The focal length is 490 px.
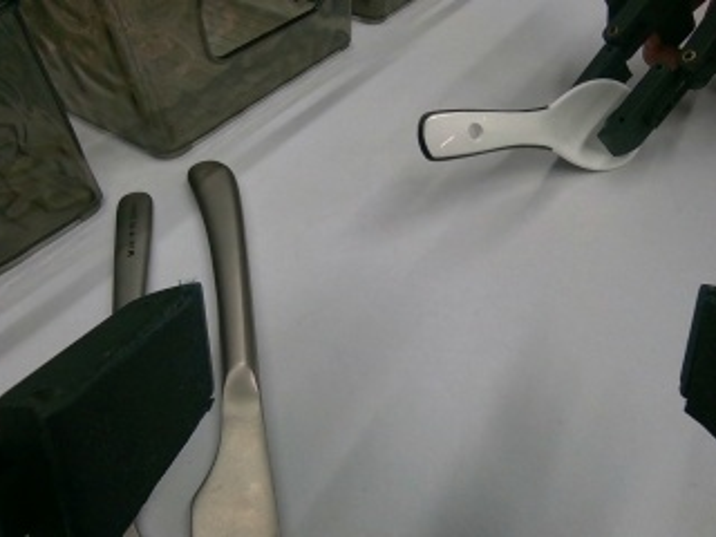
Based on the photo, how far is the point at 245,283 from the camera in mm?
180

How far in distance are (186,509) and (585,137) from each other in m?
0.216

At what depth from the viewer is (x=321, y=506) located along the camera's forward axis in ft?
0.434

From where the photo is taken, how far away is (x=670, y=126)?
254 mm

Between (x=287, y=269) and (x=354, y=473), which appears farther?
(x=287, y=269)

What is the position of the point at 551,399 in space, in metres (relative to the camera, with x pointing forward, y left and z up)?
(0.152, -0.063, -0.042)

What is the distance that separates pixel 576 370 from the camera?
0.520 ft

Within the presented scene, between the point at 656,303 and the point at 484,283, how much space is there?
67mm

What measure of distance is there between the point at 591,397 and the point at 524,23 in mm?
283

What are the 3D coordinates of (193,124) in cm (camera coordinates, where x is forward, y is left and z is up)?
(22.5, 7.3, 6.5)

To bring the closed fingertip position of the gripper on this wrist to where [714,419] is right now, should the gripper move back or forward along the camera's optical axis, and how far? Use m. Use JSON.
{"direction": "back", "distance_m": 0.042}

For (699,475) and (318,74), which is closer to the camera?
(699,475)

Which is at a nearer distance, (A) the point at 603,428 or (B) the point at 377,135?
(A) the point at 603,428

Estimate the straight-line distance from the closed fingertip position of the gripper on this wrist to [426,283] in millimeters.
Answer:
70

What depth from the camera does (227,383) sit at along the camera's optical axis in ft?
0.508

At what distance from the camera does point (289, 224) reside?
201mm

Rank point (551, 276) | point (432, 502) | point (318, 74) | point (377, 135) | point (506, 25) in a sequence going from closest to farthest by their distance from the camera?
point (432, 502)
point (551, 276)
point (377, 135)
point (318, 74)
point (506, 25)

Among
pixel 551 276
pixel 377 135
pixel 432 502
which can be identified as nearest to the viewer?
pixel 432 502

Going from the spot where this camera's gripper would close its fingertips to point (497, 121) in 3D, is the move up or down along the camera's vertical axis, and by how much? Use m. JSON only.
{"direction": "up", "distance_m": 0.070}

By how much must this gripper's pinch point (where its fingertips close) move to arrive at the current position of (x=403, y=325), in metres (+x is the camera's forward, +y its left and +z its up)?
(0.058, 0.004, -0.012)

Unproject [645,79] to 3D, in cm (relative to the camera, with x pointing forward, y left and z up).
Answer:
(20.1, -12.6, 8.3)

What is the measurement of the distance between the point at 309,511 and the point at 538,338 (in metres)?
0.093

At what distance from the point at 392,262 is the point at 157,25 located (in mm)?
127

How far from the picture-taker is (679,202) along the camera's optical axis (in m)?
0.214

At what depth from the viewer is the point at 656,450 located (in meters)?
0.141

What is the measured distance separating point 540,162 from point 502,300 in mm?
91

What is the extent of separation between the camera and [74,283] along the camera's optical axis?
181 millimetres
